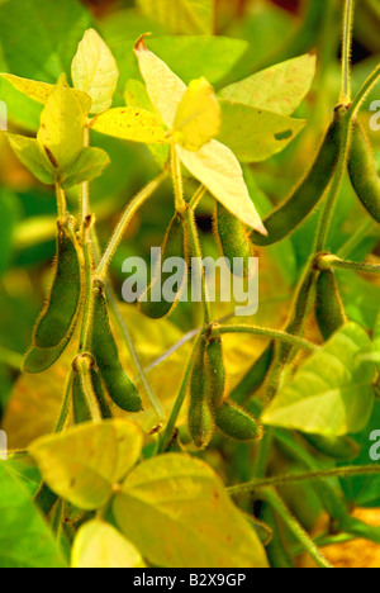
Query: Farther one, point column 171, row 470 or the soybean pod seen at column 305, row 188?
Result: The soybean pod seen at column 305, row 188
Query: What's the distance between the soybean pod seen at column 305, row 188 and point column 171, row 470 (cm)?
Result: 12.6 cm
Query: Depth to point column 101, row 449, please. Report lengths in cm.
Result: 32.7 cm
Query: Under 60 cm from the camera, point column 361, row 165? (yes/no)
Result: Yes
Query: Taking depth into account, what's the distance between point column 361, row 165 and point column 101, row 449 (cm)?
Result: 14.3 cm
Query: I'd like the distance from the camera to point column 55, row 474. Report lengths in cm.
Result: 32.1 cm
